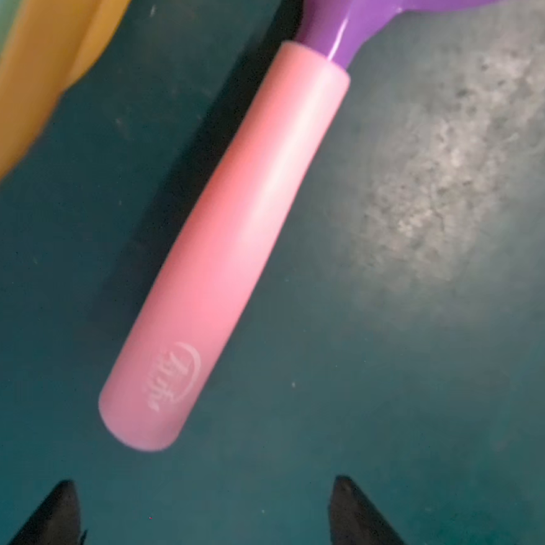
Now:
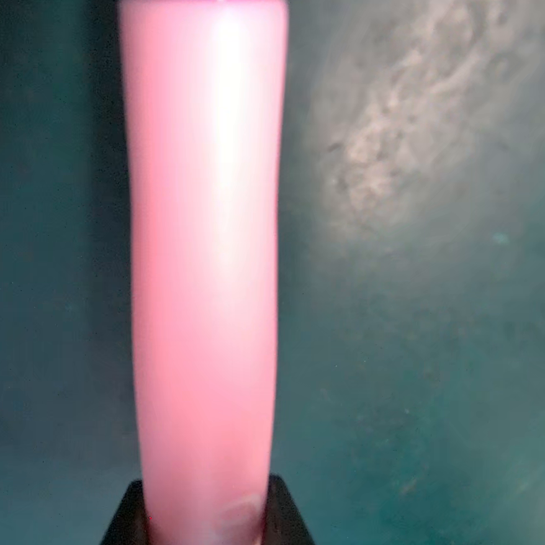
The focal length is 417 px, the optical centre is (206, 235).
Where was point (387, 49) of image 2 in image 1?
[501, 131]
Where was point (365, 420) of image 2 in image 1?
[471, 383]
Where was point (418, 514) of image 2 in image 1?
[507, 483]
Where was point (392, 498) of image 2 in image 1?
[487, 462]
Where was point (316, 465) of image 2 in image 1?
[429, 425]
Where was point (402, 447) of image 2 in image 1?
[497, 411]
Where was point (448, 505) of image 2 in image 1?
[533, 475]
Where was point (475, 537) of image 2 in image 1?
out of view
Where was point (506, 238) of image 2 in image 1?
out of view
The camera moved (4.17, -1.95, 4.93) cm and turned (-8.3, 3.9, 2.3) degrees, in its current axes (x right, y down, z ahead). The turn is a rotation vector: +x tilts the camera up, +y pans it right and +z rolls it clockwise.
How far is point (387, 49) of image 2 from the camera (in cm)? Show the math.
Same point in image 1: (501, 131)
Lens distortion: small, but non-square pixels can throw off triangulation
Estimated depth ≈ 5.4 cm
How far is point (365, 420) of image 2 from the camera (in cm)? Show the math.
Same point in image 1: (471, 383)
Lens distortion: small, but non-square pixels can throw off triangulation
Estimated depth ≈ 10.0 cm
